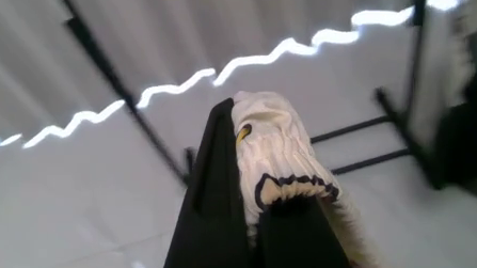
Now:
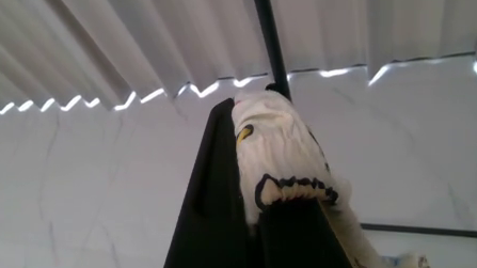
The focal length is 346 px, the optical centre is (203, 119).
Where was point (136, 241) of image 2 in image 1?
[22, 265]
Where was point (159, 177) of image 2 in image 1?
[38, 196]
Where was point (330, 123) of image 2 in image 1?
[187, 100]
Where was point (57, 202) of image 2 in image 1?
out of view
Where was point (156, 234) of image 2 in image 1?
[43, 249]
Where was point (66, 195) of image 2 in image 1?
out of view
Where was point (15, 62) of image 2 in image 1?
out of view
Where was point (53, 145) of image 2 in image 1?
out of view
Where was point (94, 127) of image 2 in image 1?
out of view
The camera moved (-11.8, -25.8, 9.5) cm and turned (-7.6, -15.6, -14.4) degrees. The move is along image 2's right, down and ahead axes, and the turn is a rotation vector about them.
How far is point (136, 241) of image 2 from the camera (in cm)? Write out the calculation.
Same point in image 1: (22, 265)
Lens distortion: small
With the camera's turn undone = (22, 265) rotated by (7.6, 15.6, 14.4) degrees = (113, 171)
Shift in y = 171 - 241 = -70 px
Pixels from centre = 171 - 119 = 52 px
Depth = (focal length * move down - pixels from centre * move ahead) / shift = (346 * (-25.8) - 52 * 9.5) / (-70) = (-8926.8 - 494) / (-70) = -9420.8 / (-70) = 134.6 cm
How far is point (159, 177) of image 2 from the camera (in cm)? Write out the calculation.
Same point in image 1: (38, 196)
Lens distortion: small
With the camera's turn undone = (38, 196) rotated by (7.6, 15.6, 14.4) degrees = (136, 117)
Shift in y = 117 - 177 = -60 px
Pixels from centre = 117 - 119 = -2 px
Depth = (focal length * move down - pixels from centre * move ahead) / shift = (346 * (-25.8) - (-2) * 9.5) / (-60) = (-8926.8 - (-19)) / (-60) = -8907.8 / (-60) = 148.5 cm
